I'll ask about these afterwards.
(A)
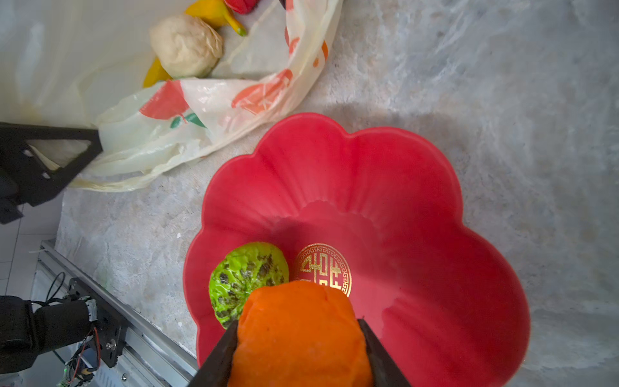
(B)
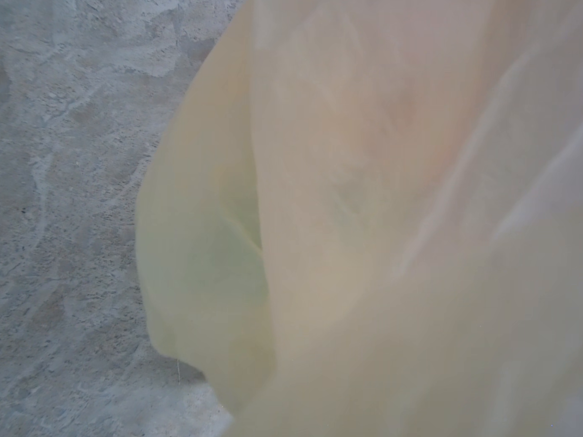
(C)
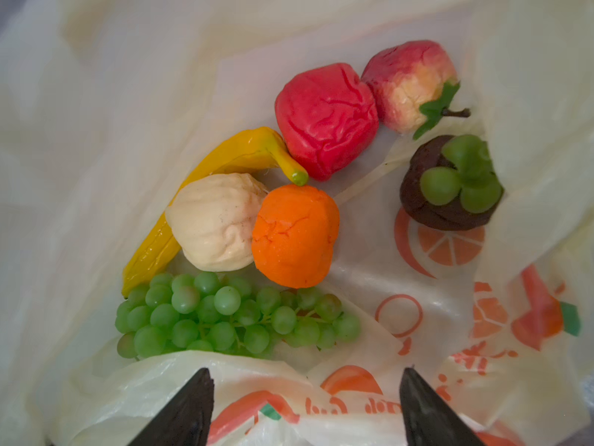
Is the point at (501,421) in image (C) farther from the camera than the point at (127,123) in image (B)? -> nope
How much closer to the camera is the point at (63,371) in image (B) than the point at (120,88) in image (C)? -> 174 millimetres
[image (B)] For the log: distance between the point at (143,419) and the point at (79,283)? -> 74 millimetres
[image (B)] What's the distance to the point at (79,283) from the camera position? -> 152 millimetres
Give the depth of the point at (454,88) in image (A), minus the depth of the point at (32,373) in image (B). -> 36 millimetres
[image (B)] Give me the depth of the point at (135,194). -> 167 millimetres
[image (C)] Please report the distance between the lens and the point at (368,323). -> 190 millimetres
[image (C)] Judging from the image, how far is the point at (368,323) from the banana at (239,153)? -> 162 millimetres
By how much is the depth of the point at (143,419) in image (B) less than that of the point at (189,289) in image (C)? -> 42 millimetres
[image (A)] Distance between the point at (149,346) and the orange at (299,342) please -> 366 millimetres
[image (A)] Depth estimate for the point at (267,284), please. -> 169 millimetres
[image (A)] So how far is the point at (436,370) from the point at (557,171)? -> 147 millimetres
